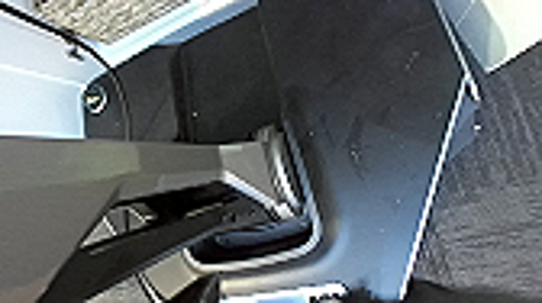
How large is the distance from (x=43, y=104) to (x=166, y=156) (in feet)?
2.012

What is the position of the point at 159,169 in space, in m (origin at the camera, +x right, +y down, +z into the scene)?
(-0.066, 0.010, 0.178)

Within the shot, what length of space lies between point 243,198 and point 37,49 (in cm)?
67.7

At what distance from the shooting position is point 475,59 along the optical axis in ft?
1.739

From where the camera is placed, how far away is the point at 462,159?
0.574m

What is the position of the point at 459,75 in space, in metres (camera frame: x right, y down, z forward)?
(0.240, -0.096, 0.342)

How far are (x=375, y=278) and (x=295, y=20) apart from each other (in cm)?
38.1

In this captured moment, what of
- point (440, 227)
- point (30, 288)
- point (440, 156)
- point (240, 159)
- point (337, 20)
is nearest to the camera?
point (30, 288)

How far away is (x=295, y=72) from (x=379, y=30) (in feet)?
0.412

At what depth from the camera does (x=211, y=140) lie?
0.484m

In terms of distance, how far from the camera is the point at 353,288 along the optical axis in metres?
0.358

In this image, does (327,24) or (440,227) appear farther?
(440,227)

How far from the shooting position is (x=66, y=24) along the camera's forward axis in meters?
0.657

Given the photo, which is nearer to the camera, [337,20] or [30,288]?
[30,288]

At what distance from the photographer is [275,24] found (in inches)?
17.46

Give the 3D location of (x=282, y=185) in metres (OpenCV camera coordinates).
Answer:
(0.022, 0.036, 0.323)

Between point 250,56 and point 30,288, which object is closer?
point 30,288

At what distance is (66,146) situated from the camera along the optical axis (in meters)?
0.126

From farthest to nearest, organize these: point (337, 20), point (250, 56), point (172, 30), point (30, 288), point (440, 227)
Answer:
point (172, 30) > point (440, 227) > point (250, 56) > point (337, 20) > point (30, 288)

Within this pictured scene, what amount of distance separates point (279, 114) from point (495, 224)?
49.3cm

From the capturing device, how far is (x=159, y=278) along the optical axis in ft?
1.523

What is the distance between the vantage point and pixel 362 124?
0.376 m

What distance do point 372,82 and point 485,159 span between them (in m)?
0.367
